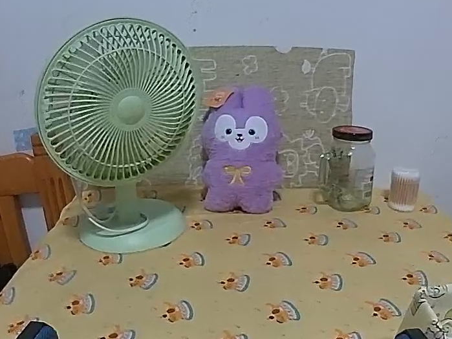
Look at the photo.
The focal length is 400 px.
[request] In standard image pixel coordinates, would the check x(the green desk fan) < x(the purple plush bunny) pass?
(a) yes (b) no
[reply] a
[request] If the robot kept only the left half of the image, would the green desk fan still be visible?
(a) no (b) yes
[reply] b
[request] Would the cotton-swab tub at pixel (405, 188) be cut away before the middle if you cropped the photo bit by bit from its right side?
(a) yes (b) no
[reply] a
[request] For someone facing the lens head-on, which arm, left or right, could reach the cotton-swab tub at pixel (405, 188) without crossing their body?
(a) right (b) left
[reply] b
